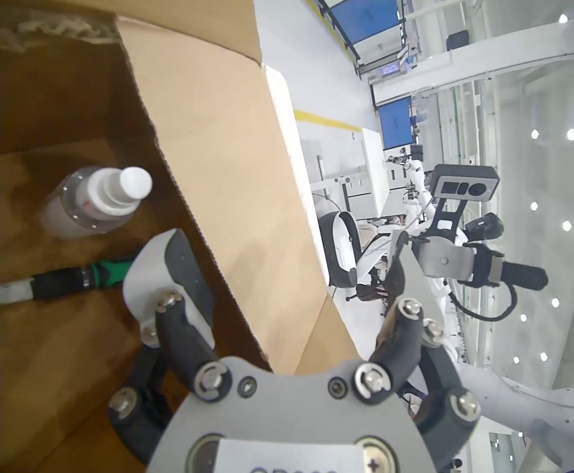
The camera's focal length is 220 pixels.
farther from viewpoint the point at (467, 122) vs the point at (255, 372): the point at (467, 122)
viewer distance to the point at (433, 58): 408 cm
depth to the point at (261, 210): 15 cm
